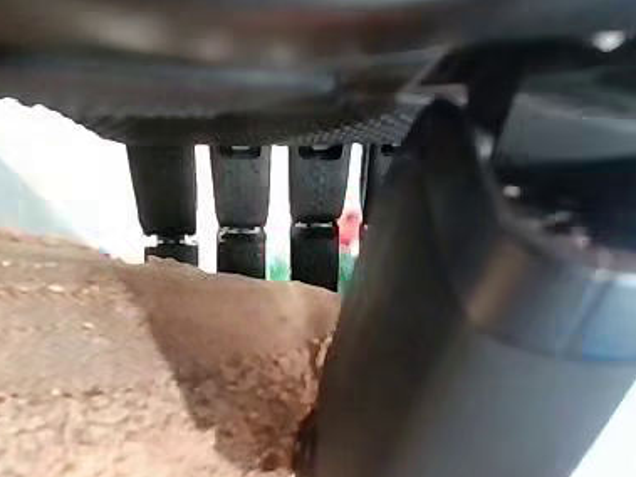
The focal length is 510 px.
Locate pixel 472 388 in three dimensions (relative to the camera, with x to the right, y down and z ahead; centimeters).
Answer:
(2.1, 2.1, 7.0)

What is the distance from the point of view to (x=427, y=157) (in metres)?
0.069

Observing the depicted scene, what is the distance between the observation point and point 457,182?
64 mm

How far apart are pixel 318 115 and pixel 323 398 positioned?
0.175 ft

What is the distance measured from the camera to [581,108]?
59mm

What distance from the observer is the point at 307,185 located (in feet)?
0.474

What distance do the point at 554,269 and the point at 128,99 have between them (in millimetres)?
55

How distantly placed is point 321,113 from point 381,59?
1.7cm

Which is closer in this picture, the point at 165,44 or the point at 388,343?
the point at 165,44

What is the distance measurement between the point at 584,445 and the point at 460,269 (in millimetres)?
35

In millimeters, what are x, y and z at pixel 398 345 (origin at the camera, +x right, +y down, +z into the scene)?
(12, 16, 76)

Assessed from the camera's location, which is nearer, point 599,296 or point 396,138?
point 599,296

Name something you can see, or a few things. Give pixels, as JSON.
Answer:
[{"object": "cloth", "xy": [42, 420]}]

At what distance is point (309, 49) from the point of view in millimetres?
59

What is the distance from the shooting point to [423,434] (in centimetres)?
7.8

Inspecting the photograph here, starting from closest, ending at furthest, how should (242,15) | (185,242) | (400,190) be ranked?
(242,15) < (400,190) < (185,242)

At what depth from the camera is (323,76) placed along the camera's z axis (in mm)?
64

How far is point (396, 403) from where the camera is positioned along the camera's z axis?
79mm
